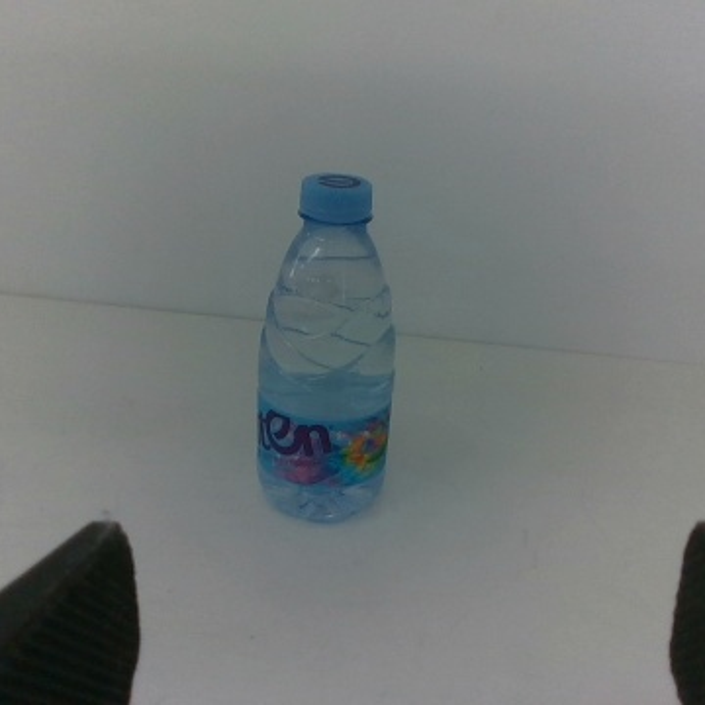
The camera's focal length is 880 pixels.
If you need the longer item, which of the blue cap at 335,194 or the bottle at 328,335 should you not choose?
the blue cap
If the left arm grips the blue cap at 335,194 across its width and the right arm grips the bottle at 328,335 the same way, which arm's gripper is open narrower, left arm or right arm?
left arm
If the photo is cropped starting at the lower edge, would the blue cap at 335,194 be removed before the bottle at 328,335?
no
Reading the image from its top edge downward, does the blue cap at 335,194 come before the bottle at 328,335?
yes
